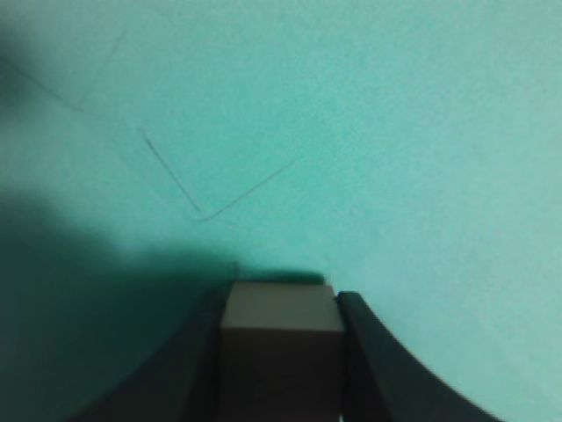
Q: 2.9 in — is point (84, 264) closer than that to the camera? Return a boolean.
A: false
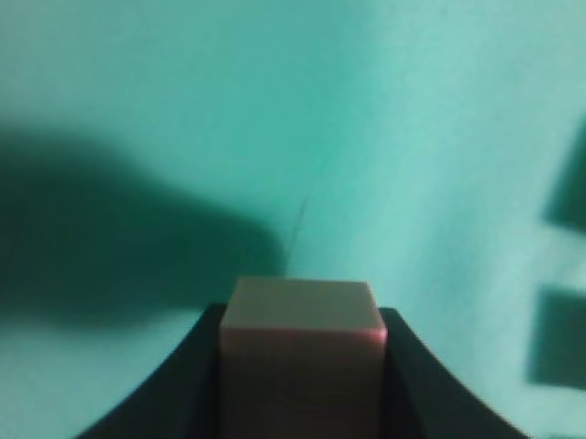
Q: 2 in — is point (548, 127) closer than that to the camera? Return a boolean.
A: false
